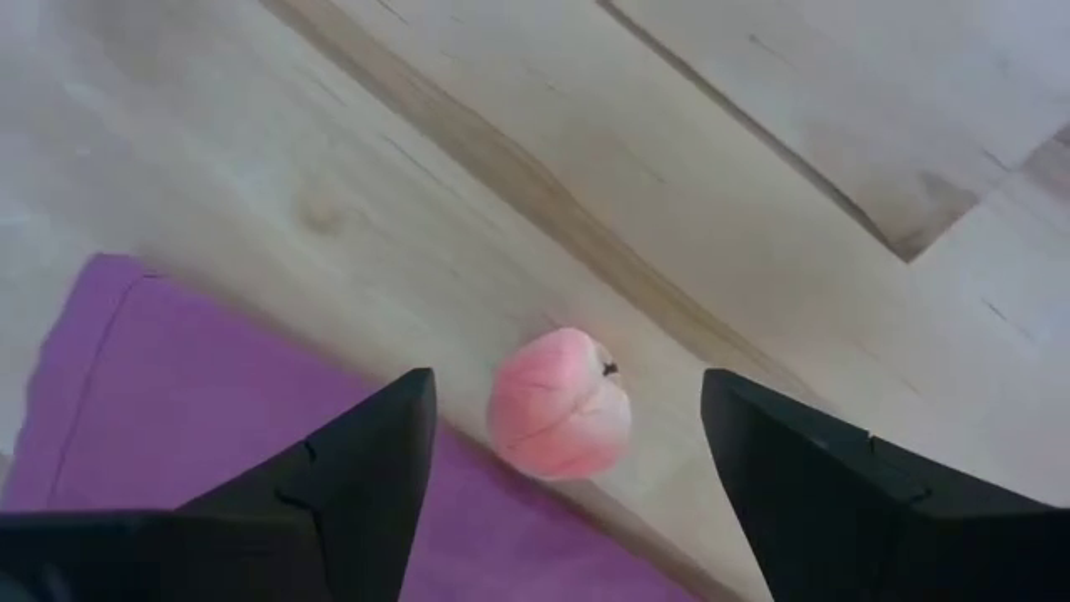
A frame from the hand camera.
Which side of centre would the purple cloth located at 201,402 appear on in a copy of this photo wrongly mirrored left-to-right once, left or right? right
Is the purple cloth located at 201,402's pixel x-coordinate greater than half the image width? no
